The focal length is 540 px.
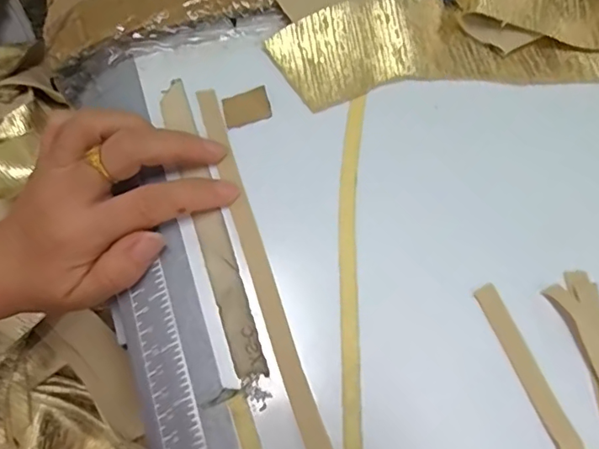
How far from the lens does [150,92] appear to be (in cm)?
29.8

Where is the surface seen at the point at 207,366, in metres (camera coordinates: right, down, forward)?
(-0.042, 0.064, 0.240)

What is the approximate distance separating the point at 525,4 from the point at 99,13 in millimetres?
237

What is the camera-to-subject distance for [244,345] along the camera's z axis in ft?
0.806

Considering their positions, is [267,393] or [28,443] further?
[28,443]

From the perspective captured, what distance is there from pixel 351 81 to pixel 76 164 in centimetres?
15.2

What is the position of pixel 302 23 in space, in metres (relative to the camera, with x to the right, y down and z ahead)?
(0.001, -0.114, 0.304)

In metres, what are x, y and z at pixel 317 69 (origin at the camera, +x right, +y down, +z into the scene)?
(0.010, -0.086, 0.299)

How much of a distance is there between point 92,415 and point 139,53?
0.316 meters

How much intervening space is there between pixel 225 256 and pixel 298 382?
0.070 meters

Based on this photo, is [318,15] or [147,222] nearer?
[147,222]

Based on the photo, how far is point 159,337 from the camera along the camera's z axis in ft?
0.826

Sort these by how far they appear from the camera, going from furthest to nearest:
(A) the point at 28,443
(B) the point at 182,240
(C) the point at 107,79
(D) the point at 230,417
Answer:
(A) the point at 28,443 → (C) the point at 107,79 → (B) the point at 182,240 → (D) the point at 230,417

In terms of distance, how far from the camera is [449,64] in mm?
304

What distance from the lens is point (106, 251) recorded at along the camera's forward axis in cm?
25.5

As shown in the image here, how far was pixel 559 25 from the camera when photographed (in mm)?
304

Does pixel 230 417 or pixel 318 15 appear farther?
pixel 318 15

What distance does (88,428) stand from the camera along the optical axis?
0.448 m

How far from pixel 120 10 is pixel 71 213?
0.415 feet

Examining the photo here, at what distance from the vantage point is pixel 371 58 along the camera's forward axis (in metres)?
0.301

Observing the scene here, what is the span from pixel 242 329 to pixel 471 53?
19.9cm

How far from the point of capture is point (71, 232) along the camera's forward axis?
252 mm

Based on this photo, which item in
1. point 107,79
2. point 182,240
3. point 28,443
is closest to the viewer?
point 182,240
